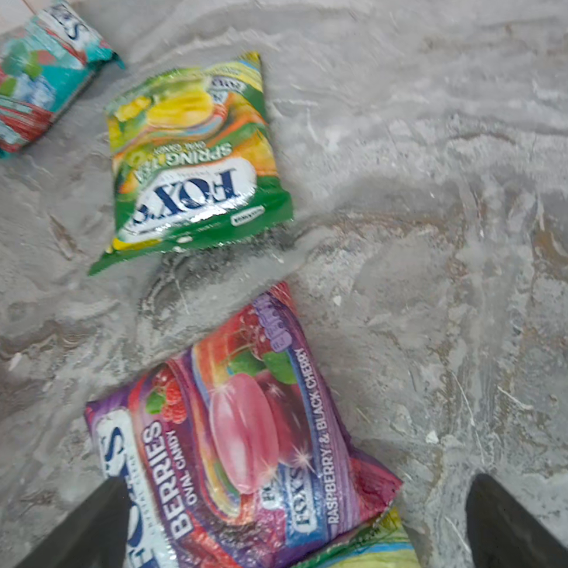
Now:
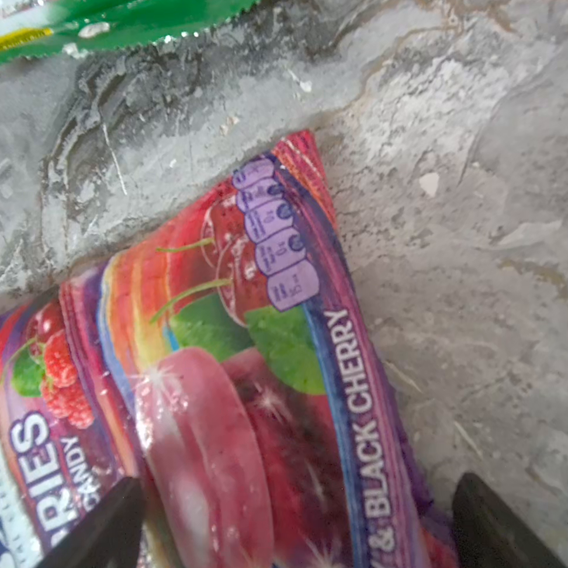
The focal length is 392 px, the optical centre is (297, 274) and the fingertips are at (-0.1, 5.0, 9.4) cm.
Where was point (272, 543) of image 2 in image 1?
[277, 451]
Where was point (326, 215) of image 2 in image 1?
[293, 313]
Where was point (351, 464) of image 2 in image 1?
[309, 409]
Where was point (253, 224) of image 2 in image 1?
[262, 319]
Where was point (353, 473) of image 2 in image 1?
[310, 413]
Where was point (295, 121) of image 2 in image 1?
[276, 276]
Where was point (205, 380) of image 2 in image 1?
[246, 385]
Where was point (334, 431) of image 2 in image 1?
[301, 397]
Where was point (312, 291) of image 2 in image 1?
[289, 343]
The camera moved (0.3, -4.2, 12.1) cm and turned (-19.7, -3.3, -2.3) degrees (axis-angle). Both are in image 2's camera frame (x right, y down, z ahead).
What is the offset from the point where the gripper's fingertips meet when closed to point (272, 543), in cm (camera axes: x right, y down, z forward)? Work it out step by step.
In image 1: (277, 451)
Lens distortion: small
Without the rotation = (277, 451) rotated by (19.7, 3.3, 2.3) degrees = (297, 305)
Disparity in y = 305 - 543 = -238 px
Pixels from centre = 305 - 274 = 31 px
Depth = (focal length * move down - pixels from centre * move ahead) / disparity = (392 * (-4.2) - 31 * 12.1) / (-238) = (-1646.4 - 375.1) / (-238) = -2021.5 / (-238) = 8.5 cm
Right of the camera ~ -0.5 cm
Down from the camera ~ 5.5 cm
From the fingertips = (right, down, depth) - fingertips = (-0.5, 5.5, 8.5) - (-0.1, 5.0, 9.4) = (-0.4, 0.5, -0.9) cm
Is that point where the fingertips would close? yes
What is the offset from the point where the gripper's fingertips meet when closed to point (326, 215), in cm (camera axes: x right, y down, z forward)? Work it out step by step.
In image 1: (293, 313)
Lens distortion: small, but non-square pixels can throw off triangulation
Depth ~ 9.2 cm
Right of the camera = (x - centre x) * depth / focal length = (326 - 297) * 9.2 / 392 = 0.7 cm
Down from the camera = (y - centre y) * depth / focal length = (215 - 274) * 9.2 / 392 = -1.4 cm
From the fingertips = (right, down, depth) - fingertips = (0.7, -1.4, 9.2) - (-0.1, 5.0, 9.4) = (0.8, -6.4, -0.2) cm
Is that point where the fingertips would close? no
